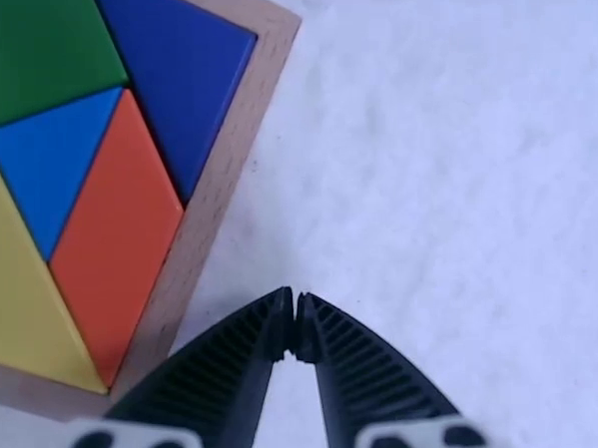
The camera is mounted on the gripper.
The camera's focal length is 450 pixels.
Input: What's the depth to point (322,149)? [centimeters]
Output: 13.3
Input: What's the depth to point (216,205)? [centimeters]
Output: 11.9
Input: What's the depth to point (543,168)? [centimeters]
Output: 14.6
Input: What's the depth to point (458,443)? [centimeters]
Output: 7.1
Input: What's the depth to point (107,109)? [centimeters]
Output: 11.3
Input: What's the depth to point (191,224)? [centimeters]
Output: 11.8
